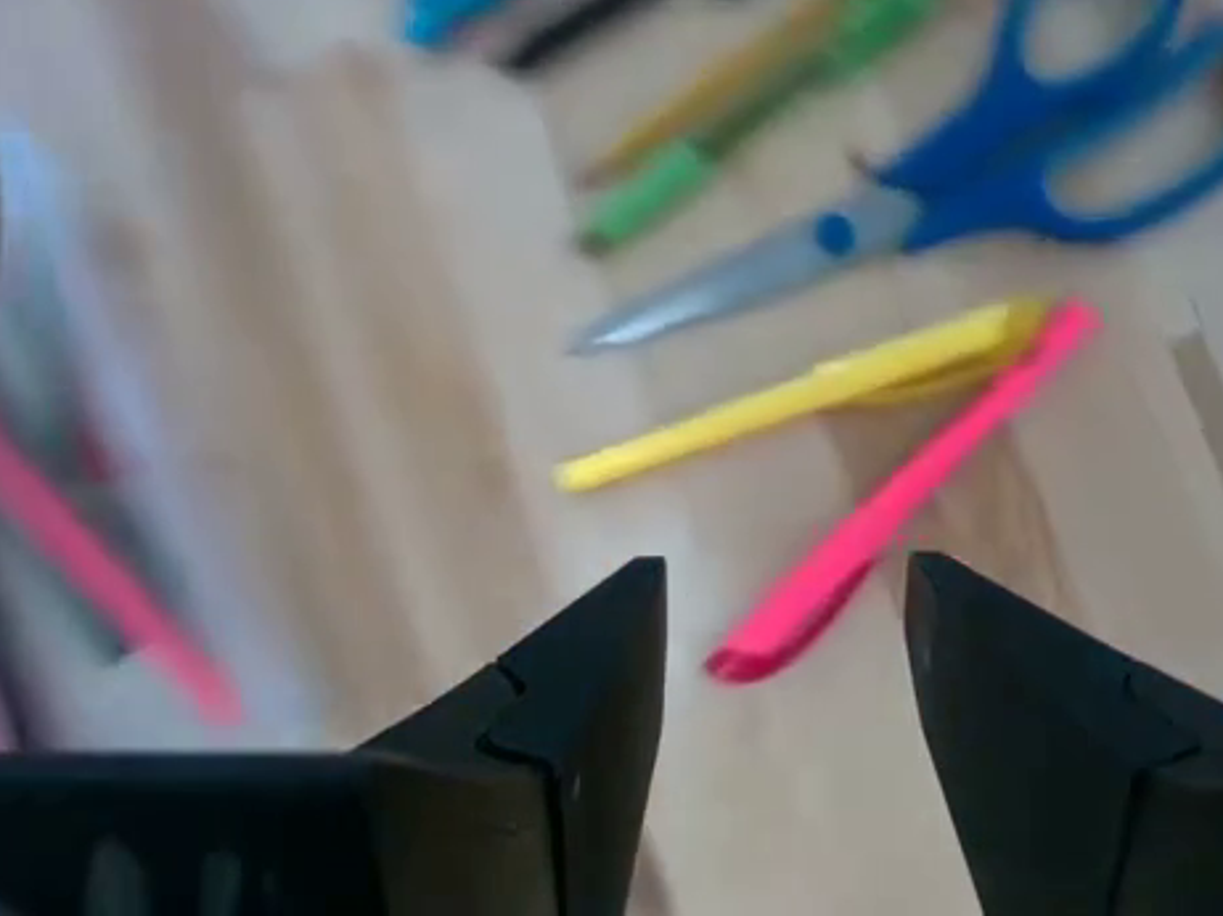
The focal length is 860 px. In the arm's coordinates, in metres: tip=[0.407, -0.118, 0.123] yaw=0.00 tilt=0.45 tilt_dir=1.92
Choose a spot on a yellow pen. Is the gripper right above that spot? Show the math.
Yellow pen: pixel (803, 395)
Where the gripper would land: (829, 552)
Offset right in the picture ≈ -0.006 m
Offset up in the picture ≈ 0.042 m
Picture right, in the arm's axes = (cos(yaw), sin(yaw)) = (cos(0.00), sin(0.00)) = (1.000, 0.000)
Picture up, in the arm's axes = (-sin(yaw), cos(yaw)) = (0.000, 1.000)
Move = offset right × picture right + offset up × picture up = -0.006 × (1.000, 0.000) + 0.042 × (0.000, 1.000) = (-0.006, 0.042) m
Goal = tip + move = (0.407, -0.118) + (-0.006, 0.042) = (0.401, -0.076) m
Length of the move = √((-0.006)² + 0.042²) = 0.042 m
Lined up (within 0.02 m)? 0.042 ≥ 0.02, so no
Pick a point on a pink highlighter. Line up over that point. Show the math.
Pink highlighter: pixel (901, 493)
Where the gripper would land: (829, 552)
Offset right in the picture ≈ 0.019 m
Offset up in the picture ≈ 0.015 m
Picture right, in the arm's axes = (cos(yaw), sin(yaw)) = (cos(0.00), sin(0.00)) = (1.000, 0.000)
Picture up, in the arm's axes = (-sin(yaw), cos(yaw)) = (0.000, 1.000)
Move = offset right × picture right + offset up × picture up = 0.019 × (1.000, 0.000) + 0.015 × (0.000, 1.000) = (0.019, 0.015) m
Goal = tip + move = (0.407, -0.118) + (0.019, 0.015) = (0.426, -0.103) m
Length of the move = √(0.019² + 0.015²) = 0.024 m
Lined up already (within 0.02 m)? 0.024 ≥ 0.02, so no
